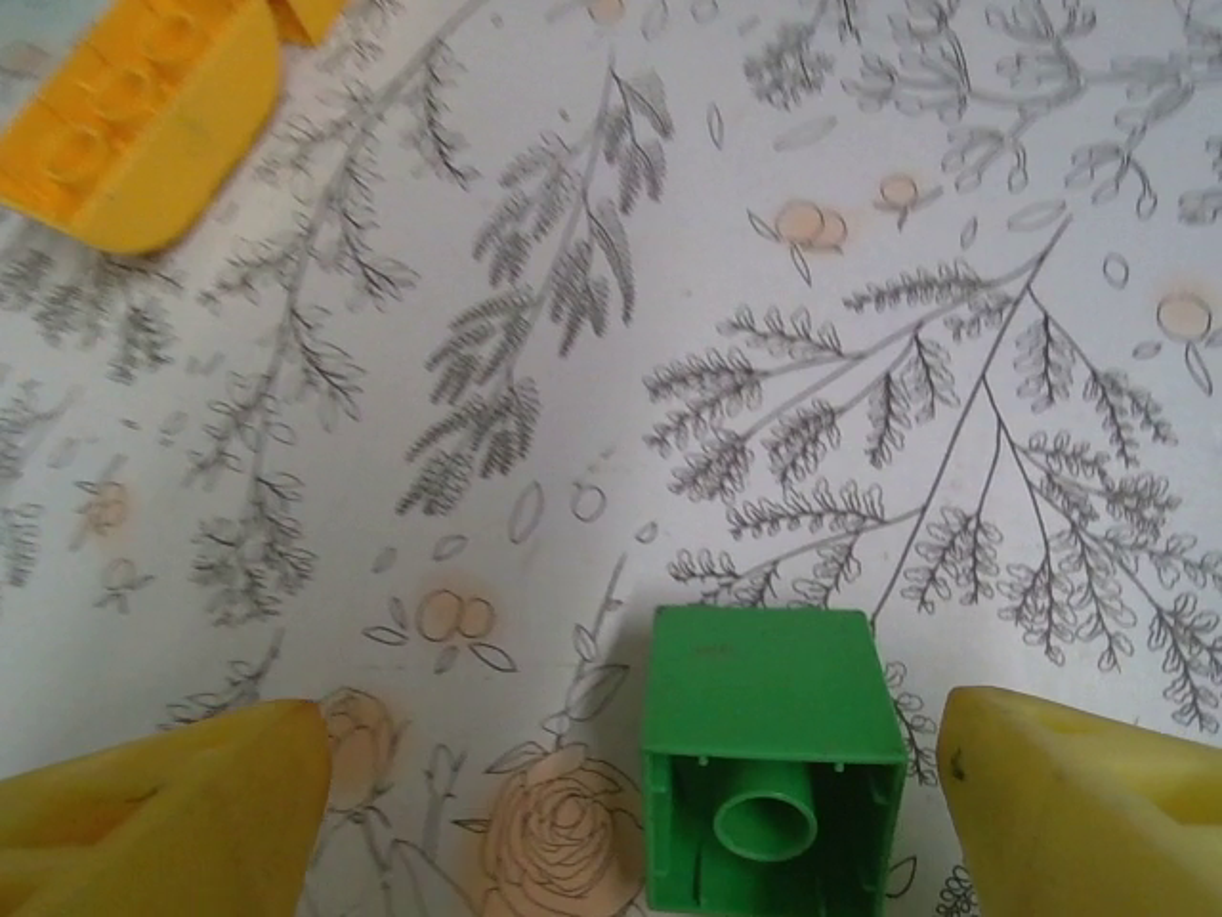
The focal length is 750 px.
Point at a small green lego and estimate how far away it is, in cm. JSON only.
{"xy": [770, 784], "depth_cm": 9.2}
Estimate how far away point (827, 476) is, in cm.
12.8
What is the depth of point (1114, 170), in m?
0.14
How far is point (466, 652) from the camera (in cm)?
12.7
